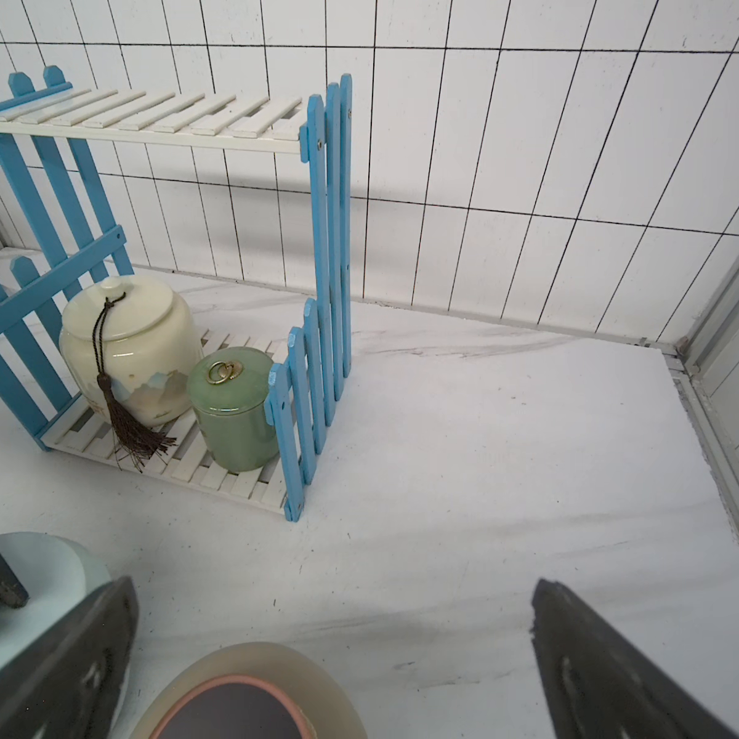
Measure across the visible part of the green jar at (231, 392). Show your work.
Actual size ≈ 11.1 cm
Edges: (229, 347), (235, 472)
Apparent size = sqrt((235 - 229)^2 + (472 - 347)^2) = 125 px
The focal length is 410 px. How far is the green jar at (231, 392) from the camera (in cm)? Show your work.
Distance from the camera = focal length * actual size / apparent size = 410 * 11.1 / 125 = 36.4 cm
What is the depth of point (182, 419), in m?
0.451
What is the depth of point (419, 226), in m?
0.572
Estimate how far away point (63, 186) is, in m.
0.417
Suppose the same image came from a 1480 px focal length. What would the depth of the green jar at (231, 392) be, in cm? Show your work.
Distance from the camera = focal length * actual size / apparent size = 1480 * 11.1 / 125 = 131.4 cm
